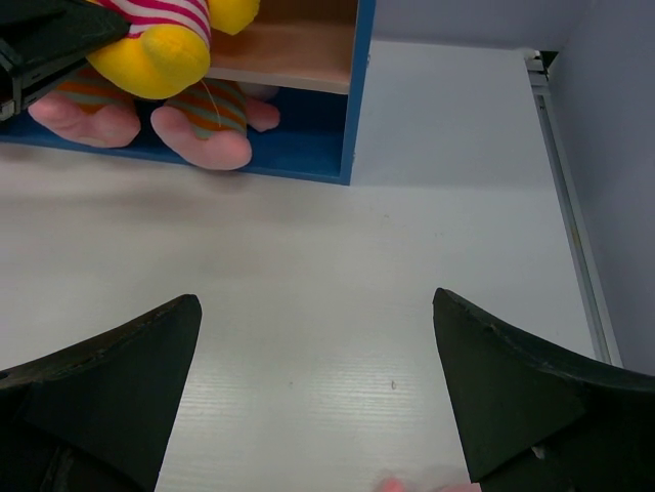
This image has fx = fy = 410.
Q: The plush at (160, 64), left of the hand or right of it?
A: Left.
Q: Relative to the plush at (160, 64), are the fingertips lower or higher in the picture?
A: Lower.
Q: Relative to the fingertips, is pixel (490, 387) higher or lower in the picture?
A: Lower.
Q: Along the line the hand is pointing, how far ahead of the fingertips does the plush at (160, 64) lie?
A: ~16.9 cm.
